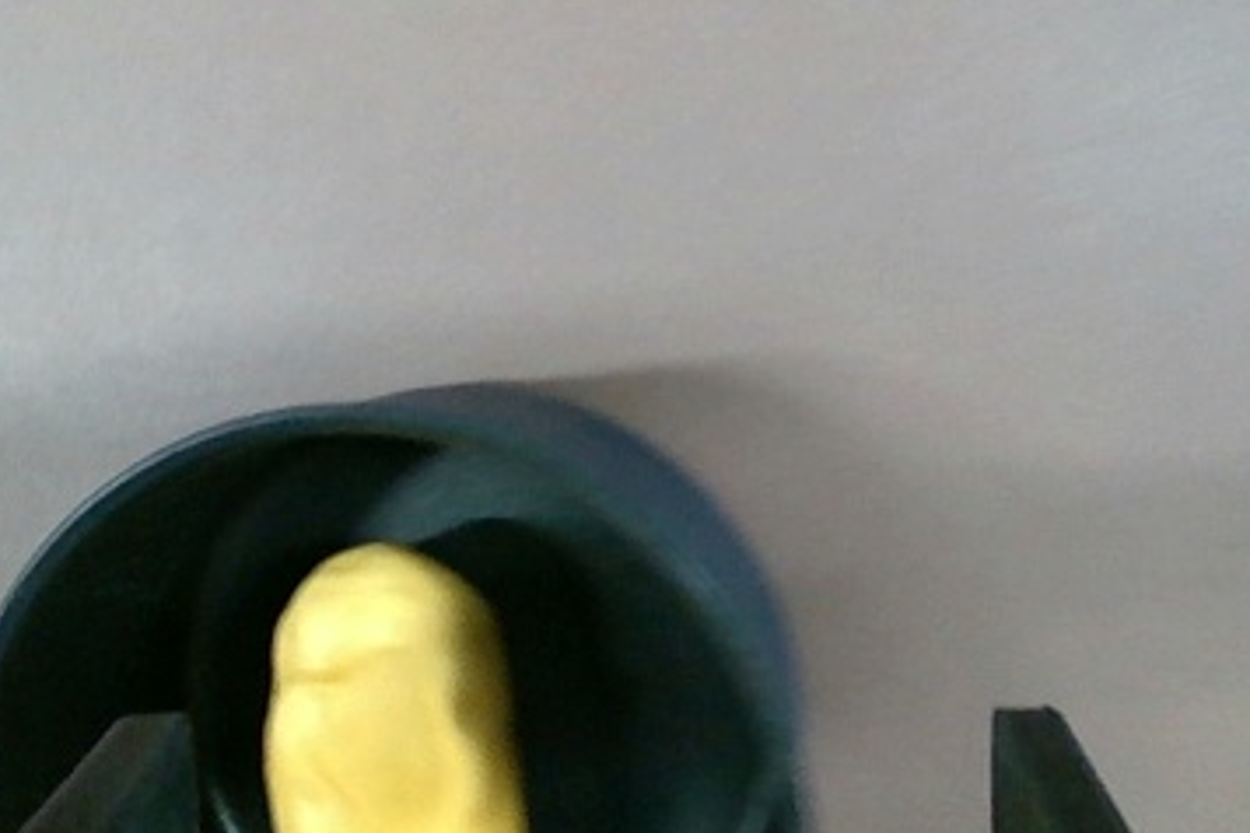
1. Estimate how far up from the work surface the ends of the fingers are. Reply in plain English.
To bring its tips level with the work surface, the hand must descend 0.16 m.
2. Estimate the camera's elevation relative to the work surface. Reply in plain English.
The lens's height over the work surface is 0.32 m.
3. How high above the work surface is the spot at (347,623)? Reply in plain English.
Relative to the work surface, the height of the spot at (347,623) is 0.05 m.
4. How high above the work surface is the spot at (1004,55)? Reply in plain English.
Relative to the work surface, the height of the spot at (1004,55) is 0.00 m.
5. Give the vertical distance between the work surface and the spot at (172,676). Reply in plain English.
Measured up from the work surface, the spot at (172,676) is at 0.03 m.
